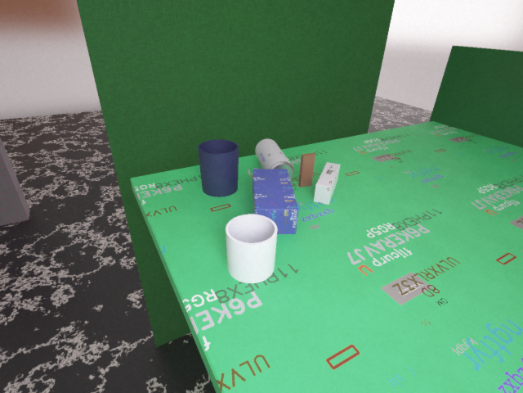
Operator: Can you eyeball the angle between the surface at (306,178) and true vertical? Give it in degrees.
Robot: 0 degrees.
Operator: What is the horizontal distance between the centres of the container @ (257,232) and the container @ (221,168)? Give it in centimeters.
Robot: 22.2 centimeters.
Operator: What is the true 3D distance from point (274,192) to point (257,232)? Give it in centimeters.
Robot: 9.5 centimeters.
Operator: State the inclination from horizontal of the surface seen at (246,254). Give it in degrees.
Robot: 89 degrees.
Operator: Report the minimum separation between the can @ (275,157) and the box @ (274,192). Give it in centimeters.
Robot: 1.0 centimeters.
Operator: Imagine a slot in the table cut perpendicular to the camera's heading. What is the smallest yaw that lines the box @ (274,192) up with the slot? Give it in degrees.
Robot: 87 degrees.
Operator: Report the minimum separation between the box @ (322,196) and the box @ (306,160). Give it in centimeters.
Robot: 1.7 centimeters.
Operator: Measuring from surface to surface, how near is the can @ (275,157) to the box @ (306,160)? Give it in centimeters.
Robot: 1.0 centimeters.
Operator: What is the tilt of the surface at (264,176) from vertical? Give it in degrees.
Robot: 90 degrees.
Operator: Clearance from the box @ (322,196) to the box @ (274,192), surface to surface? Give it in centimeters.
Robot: 4.6 centimeters.
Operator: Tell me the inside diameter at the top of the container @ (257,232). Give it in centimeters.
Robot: 5.7 centimeters.
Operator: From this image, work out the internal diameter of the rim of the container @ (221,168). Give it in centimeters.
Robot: 6.6 centimeters.
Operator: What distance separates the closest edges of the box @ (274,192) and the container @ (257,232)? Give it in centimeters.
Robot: 3.7 centimeters.
